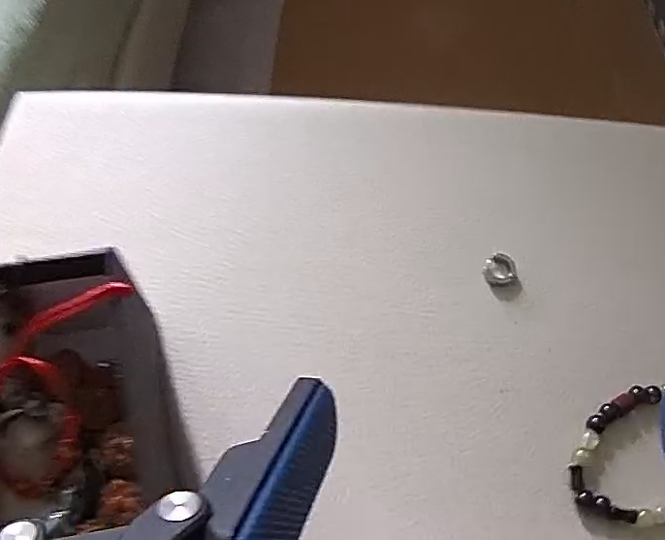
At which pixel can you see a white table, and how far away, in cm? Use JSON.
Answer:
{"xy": [395, 237], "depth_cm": 24.1}

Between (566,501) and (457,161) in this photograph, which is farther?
(457,161)

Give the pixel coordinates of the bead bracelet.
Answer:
(613,469)

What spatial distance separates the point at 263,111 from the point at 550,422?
0.18 m

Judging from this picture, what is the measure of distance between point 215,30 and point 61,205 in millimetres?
722

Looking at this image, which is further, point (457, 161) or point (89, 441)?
point (457, 161)

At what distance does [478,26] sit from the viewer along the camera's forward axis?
2.951 feet

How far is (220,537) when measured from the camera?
0.08 metres

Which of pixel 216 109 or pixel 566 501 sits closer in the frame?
pixel 566 501

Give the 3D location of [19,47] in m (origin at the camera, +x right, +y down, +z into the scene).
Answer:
(-0.190, -0.119, 0.297)

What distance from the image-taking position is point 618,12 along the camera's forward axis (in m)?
0.94

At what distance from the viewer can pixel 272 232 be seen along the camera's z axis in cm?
24.0

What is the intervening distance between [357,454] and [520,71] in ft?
2.64

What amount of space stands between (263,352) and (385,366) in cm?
4.6

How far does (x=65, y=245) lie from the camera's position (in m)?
0.23

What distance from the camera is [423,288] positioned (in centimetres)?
23.2

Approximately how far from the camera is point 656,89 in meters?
0.86

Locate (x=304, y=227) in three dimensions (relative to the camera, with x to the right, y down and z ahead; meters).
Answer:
(-0.011, -0.017, 0.241)

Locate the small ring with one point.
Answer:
[498, 270]

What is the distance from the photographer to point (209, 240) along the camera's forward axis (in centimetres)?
23.7
